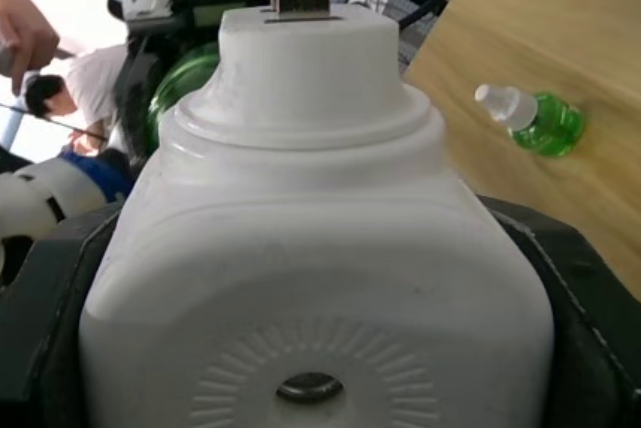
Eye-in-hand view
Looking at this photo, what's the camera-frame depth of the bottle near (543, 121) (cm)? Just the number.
44.2
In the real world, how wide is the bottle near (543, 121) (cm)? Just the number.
4.3
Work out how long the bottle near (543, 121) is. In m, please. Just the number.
0.089
